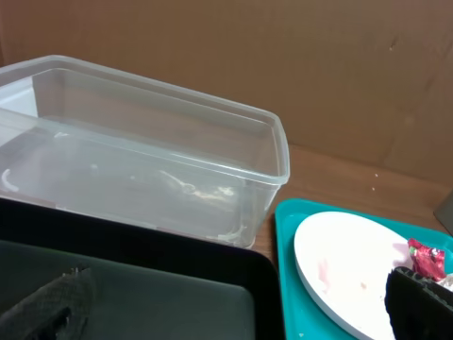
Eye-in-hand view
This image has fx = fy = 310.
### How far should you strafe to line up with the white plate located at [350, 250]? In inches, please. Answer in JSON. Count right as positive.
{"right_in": 5.2}

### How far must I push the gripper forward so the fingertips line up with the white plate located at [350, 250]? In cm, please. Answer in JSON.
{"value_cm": 22.3}

